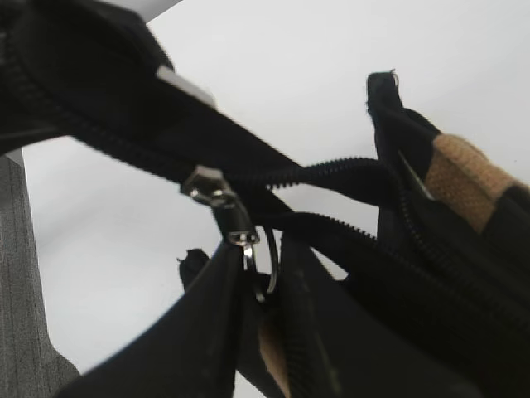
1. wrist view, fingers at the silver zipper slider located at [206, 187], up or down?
Up.
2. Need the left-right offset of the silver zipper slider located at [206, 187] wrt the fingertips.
0.014 m left.
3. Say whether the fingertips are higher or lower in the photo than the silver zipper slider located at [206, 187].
Lower.
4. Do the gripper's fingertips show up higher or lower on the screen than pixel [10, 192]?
Lower.
